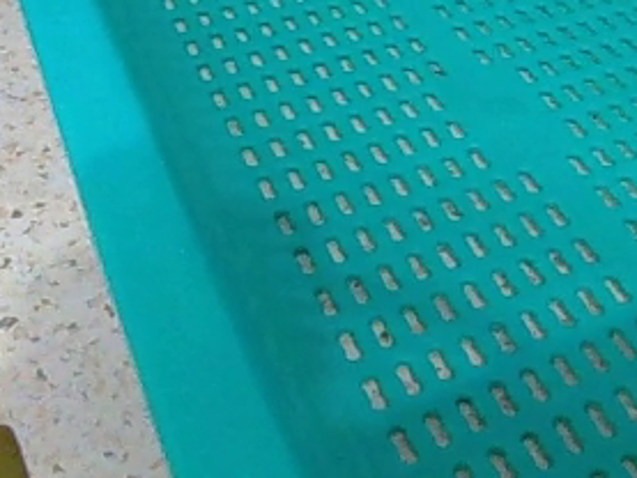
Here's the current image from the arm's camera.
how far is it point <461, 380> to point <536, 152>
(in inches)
3.2 in.

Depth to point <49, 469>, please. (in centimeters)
21.8 cm.

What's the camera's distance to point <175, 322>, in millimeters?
110 mm.

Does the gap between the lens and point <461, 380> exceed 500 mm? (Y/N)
N.

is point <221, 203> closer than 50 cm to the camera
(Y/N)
Y.

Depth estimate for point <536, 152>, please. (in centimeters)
26.0 cm.

